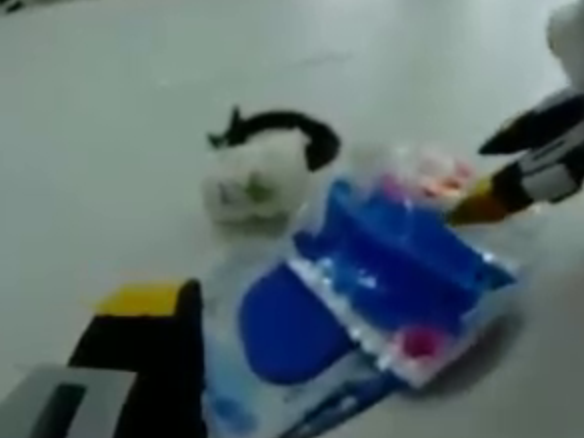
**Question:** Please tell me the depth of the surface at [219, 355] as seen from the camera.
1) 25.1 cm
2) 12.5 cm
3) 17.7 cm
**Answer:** 1)

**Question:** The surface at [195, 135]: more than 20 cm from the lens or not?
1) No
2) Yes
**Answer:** 2)

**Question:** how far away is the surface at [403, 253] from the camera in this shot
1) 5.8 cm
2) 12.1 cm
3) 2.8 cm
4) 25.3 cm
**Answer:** 4)

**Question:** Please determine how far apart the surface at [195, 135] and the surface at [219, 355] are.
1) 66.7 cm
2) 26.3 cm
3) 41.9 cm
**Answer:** 2)

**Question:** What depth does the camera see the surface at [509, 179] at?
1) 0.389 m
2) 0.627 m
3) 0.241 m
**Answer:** 3)

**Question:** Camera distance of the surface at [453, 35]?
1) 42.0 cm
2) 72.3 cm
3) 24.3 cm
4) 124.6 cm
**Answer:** 2)

